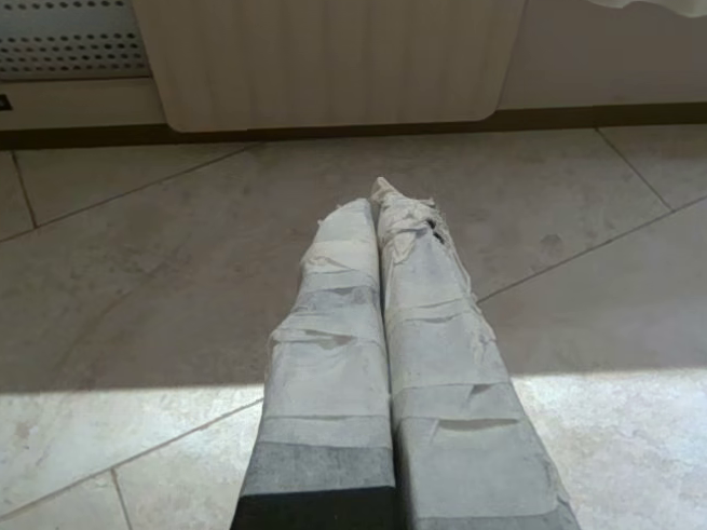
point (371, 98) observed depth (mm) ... 859
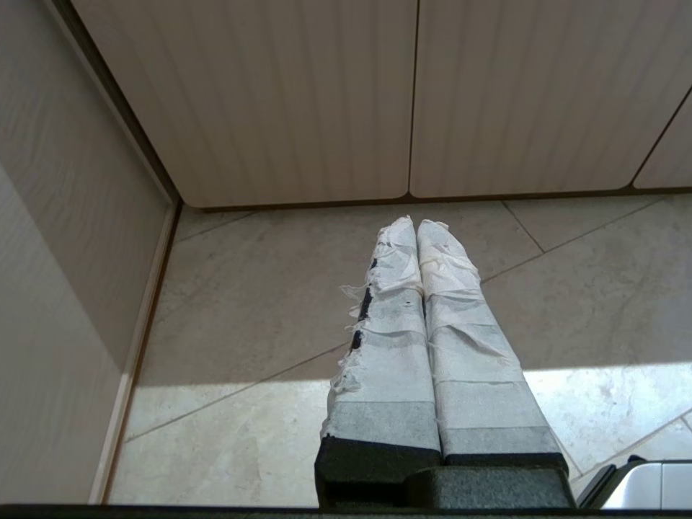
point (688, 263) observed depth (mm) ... 817
